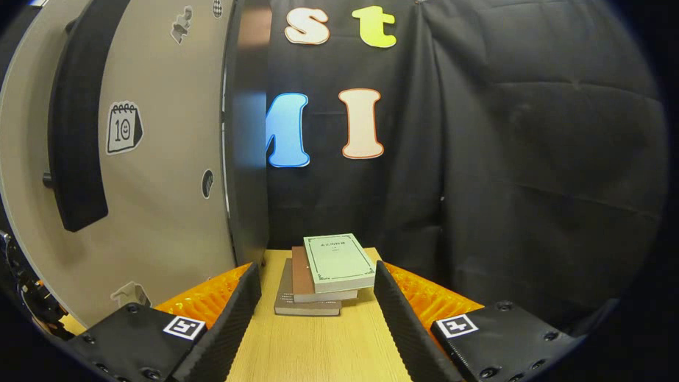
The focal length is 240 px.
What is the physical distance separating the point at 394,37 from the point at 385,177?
24.75 inches

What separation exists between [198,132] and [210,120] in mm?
38

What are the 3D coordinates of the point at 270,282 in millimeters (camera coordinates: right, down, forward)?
(-197, 313, 629)

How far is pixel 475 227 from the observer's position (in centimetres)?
67.5

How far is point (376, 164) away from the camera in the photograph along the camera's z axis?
84.1 centimetres

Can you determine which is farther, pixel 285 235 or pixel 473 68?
pixel 285 235

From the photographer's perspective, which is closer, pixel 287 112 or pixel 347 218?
pixel 287 112

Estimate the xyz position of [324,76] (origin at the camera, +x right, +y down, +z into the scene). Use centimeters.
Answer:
(-4.7, -45.9, 73.7)

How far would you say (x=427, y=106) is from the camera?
0.755 m

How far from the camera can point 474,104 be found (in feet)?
2.035

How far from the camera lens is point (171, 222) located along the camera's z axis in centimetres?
19.7

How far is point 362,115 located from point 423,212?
0.465 metres

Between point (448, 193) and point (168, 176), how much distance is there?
2.592 ft

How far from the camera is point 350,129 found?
2.623 ft

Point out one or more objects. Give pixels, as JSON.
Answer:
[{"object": "bench", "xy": [315, 363]}]

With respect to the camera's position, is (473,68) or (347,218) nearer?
(473,68)

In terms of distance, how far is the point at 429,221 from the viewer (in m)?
0.848

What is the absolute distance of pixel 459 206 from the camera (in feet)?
2.362
